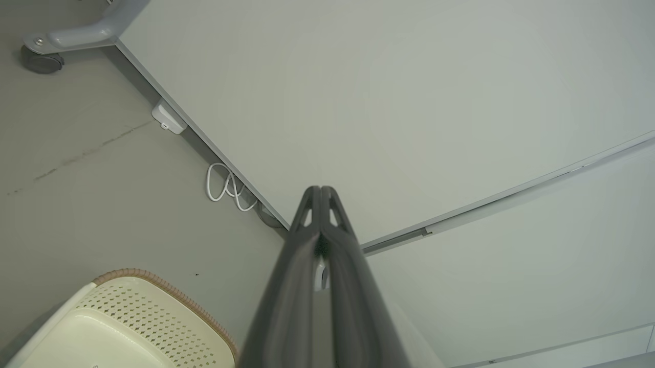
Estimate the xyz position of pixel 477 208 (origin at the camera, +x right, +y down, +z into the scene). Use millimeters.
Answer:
(507, 111, 843)

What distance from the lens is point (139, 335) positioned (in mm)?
428

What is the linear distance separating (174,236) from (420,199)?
2.361ft

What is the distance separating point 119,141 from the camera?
23.13 inches

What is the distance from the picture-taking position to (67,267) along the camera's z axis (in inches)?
15.90

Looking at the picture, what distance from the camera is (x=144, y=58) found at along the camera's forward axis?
2.086ft

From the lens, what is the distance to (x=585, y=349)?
1.121 metres

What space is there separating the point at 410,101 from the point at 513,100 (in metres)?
0.268

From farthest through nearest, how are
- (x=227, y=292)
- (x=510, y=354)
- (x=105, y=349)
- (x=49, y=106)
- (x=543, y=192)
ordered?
1. (x=510, y=354)
2. (x=543, y=192)
3. (x=227, y=292)
4. (x=49, y=106)
5. (x=105, y=349)

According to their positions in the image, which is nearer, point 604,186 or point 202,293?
point 202,293

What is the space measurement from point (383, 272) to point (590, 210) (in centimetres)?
74.2

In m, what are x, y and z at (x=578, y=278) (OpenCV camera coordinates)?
(1.025, 0.424, 0.977)

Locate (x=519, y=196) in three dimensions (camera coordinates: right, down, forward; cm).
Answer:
(61.8, 6.6, 79.6)

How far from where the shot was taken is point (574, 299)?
1.045m

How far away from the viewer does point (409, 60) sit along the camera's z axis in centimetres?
60.7

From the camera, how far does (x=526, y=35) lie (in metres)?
0.562

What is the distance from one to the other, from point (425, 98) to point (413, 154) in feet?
0.543

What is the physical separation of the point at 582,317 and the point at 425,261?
894 mm

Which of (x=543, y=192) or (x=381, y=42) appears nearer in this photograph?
(x=381, y=42)

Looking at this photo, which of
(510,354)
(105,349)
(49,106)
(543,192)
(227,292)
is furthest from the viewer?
(510,354)

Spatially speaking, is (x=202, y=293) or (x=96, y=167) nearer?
(x=96, y=167)

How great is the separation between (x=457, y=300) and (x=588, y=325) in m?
0.722

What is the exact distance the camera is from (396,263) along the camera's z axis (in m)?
1.004
